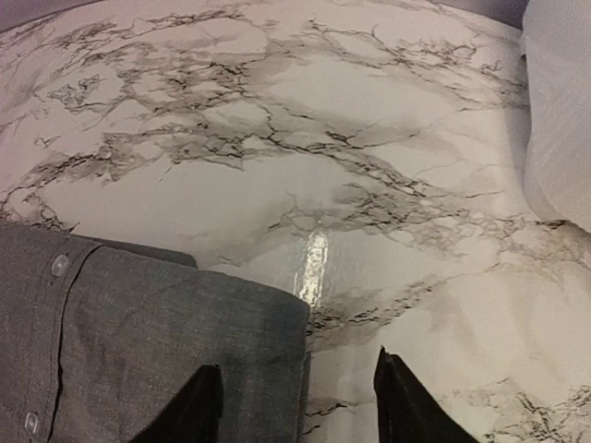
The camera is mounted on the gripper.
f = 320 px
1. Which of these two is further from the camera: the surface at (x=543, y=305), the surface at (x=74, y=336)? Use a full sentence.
Of the surface at (x=543, y=305) and the surface at (x=74, y=336), the more distant from the viewpoint is the surface at (x=543, y=305).
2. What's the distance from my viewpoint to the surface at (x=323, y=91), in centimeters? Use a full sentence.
Along the camera's viewing axis, the surface at (x=323, y=91) is 20.4 cm out.
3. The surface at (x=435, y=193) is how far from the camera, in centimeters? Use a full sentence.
The surface at (x=435, y=193) sits 17.5 cm from the camera.
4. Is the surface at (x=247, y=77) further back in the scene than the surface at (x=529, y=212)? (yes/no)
yes
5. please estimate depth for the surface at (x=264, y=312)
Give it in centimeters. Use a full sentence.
The depth at the surface at (x=264, y=312) is 11.9 cm.
